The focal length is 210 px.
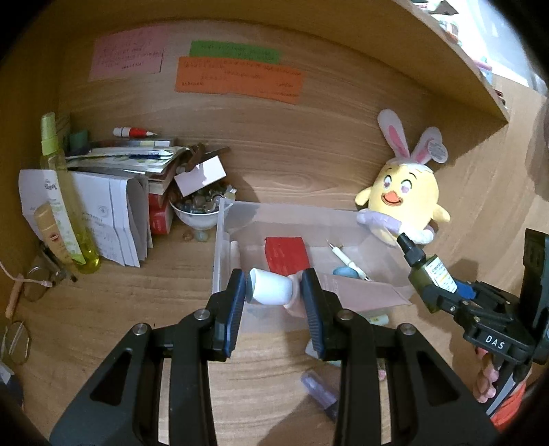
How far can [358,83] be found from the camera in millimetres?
308

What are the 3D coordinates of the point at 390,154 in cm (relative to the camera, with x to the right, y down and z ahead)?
(26.3, -15.4, 41.1)

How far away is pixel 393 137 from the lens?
1.166 feet

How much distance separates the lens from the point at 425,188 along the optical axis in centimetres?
31.4

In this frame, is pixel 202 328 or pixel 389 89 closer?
pixel 202 328

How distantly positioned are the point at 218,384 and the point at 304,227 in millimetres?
248

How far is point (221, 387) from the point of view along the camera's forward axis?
153mm

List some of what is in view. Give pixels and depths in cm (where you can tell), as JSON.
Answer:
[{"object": "clear plastic bin", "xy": [220, 261]}, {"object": "pink tube", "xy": [357, 292]}, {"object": "small purple tube", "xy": [319, 395], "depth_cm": 14.5}, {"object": "tall yellow-green spray bottle", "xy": [65, 206]}, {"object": "desk", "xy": [103, 309], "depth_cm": 17.7}]

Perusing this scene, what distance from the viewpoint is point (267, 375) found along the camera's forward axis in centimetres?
17.4

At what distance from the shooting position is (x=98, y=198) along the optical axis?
17.9 cm

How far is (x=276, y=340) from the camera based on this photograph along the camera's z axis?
21.0 cm

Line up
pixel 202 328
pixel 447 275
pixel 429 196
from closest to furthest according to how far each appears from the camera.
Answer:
1. pixel 202 328
2. pixel 447 275
3. pixel 429 196

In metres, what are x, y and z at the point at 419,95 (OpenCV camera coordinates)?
(0.325, -0.284, 0.327)

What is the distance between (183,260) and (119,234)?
3.95 inches

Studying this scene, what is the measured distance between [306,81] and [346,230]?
0.871 ft

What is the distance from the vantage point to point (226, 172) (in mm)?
367

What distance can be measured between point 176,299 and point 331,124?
37.8 cm

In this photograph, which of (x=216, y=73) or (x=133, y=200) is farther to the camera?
(x=216, y=73)
